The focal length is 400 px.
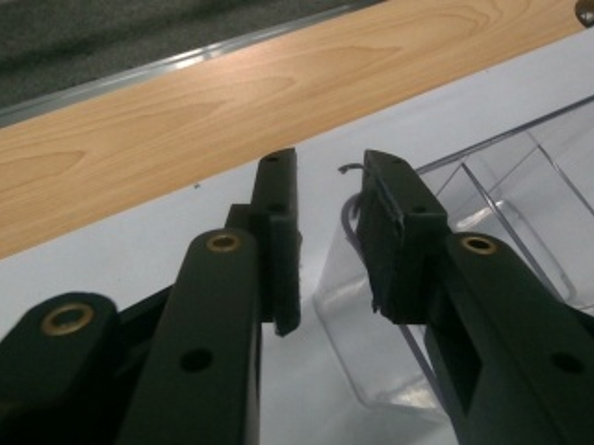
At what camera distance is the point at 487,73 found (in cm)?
26.0

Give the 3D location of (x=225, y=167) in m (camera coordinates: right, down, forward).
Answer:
(-0.044, -0.033, 0.248)

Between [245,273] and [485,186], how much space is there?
196 mm

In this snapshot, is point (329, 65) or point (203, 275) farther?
point (329, 65)

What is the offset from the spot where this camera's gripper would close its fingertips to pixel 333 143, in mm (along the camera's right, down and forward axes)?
(15, -41, 127)

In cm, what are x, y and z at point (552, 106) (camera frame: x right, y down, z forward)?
(16.2, -7.4, 25.2)

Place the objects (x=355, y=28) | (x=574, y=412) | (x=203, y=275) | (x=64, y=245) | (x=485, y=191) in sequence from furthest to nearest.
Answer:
(x=355, y=28) → (x=485, y=191) → (x=64, y=245) → (x=203, y=275) → (x=574, y=412)

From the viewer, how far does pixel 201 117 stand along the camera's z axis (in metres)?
0.262

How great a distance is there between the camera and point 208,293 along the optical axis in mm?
67

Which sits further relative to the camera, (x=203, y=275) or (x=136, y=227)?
(x=136, y=227)

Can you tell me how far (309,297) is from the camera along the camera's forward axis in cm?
19.9

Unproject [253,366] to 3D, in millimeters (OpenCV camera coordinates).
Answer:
(-6, 20, 57)

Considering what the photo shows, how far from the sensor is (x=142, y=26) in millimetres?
1117

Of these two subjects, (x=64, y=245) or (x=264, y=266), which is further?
(x=64, y=245)

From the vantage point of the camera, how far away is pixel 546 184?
0.752 feet

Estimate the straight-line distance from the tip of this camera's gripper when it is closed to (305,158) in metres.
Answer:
0.126

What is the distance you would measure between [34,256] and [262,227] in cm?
16.8

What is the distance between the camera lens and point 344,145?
23.4 centimetres

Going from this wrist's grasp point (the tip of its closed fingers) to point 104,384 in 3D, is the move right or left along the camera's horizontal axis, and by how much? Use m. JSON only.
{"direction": "left", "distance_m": 0.035}

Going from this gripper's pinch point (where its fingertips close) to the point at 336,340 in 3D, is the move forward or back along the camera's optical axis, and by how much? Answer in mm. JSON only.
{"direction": "forward", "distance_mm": 83}

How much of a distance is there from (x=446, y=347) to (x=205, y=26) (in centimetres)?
123.2

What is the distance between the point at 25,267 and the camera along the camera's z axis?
19.7cm

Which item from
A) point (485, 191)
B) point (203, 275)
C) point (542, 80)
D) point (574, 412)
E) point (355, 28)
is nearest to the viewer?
point (574, 412)

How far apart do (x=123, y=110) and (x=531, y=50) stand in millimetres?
276

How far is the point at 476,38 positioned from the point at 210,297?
0.317 meters

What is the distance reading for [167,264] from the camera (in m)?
0.202

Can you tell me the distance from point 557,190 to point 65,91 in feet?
3.672
